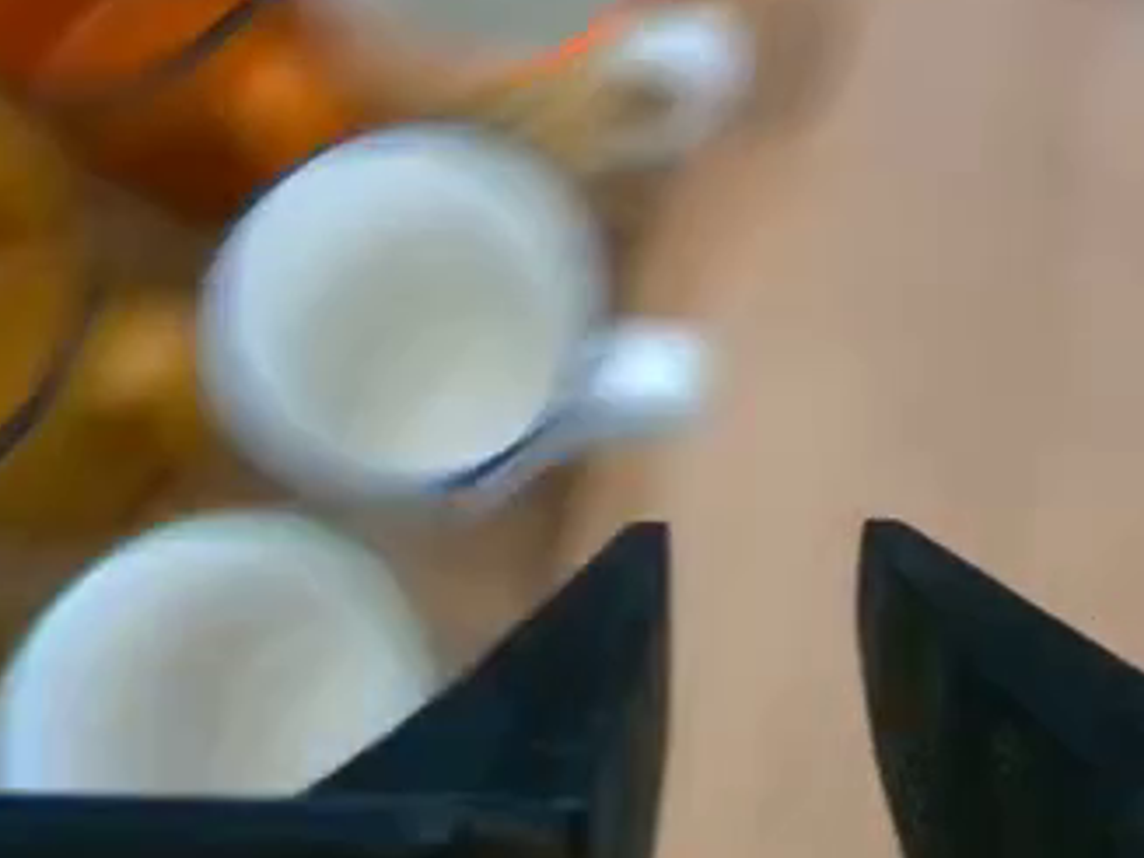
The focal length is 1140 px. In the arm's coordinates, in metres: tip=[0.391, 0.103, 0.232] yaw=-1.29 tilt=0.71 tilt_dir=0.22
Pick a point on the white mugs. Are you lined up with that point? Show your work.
White mugs: pixel (400, 327)
Spot straight below the gripper: (651, 721)
Gap right in the picture ≈ -0.059 m
Gap up in the picture ≈ 0.075 m
Picture right, in the arm's axes = (cos(yaw), sin(yaw)) = (cos(-1.29), sin(-1.29)) = (0.277, -0.961)
Picture up, in the arm's axes = (-sin(yaw), cos(yaw)) = (0.961, 0.277)
Move = gap right · picture right + gap up · picture up = -0.059 · (0.277, -0.961) + 0.075 · (0.961, 0.277) = (0.056, 0.077) m
Goal = tip + move = (0.391, 0.103) + (0.056, 0.077) = (0.447, 0.180) m
Length of the move = √(0.056² + 0.077²) = 0.095 m
Lined up (within 0.02 m)? 0.095 ≥ 0.02, so no
